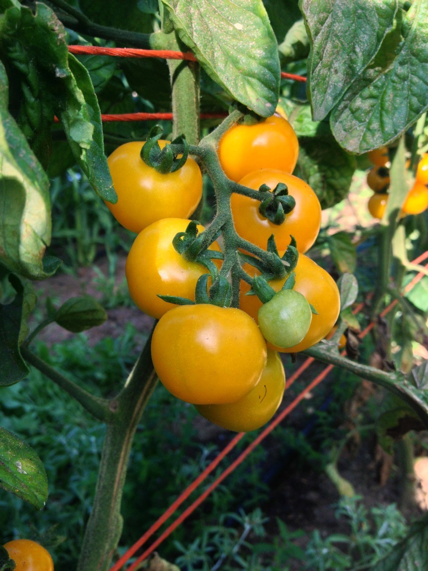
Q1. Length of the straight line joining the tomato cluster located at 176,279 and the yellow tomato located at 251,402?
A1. 0.059 m

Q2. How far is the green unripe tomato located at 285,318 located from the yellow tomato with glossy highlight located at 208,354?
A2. 0.030 m

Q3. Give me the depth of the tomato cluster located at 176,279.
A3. 0.301 m

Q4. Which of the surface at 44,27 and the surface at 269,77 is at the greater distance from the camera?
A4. the surface at 269,77

